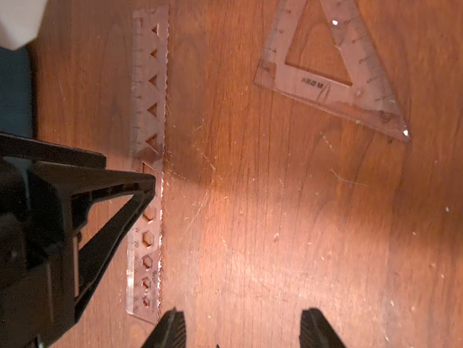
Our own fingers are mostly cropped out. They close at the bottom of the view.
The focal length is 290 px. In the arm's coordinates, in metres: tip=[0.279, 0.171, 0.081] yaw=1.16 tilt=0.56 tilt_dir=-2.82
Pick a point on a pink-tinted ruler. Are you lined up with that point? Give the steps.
Pink-tinted ruler: pixel (149, 45)
Where the gripper would land: (296, 256)
Offset right in the picture ≈ -0.102 m
Offset up in the picture ≈ 0.119 m
Picture right, in the arm's axes = (cos(yaw), sin(yaw)) = (cos(1.16), sin(1.16)) = (0.399, 0.917)
Picture up, in the arm's axes = (-sin(yaw), cos(yaw)) = (-0.917, 0.399)
Move = offset right × picture right + offset up × picture up = -0.102 × (0.399, 0.917) + 0.119 × (-0.917, 0.399) = (-0.150, -0.046) m
Target = tip + move = (0.279, 0.171) + (-0.150, -0.046) = (0.129, 0.125) m
Distance to move = √((-0.150)² + (-0.046)²) = 0.157 m
Lined up (within 0.02 m)? 0.157 ≥ 0.02, so no
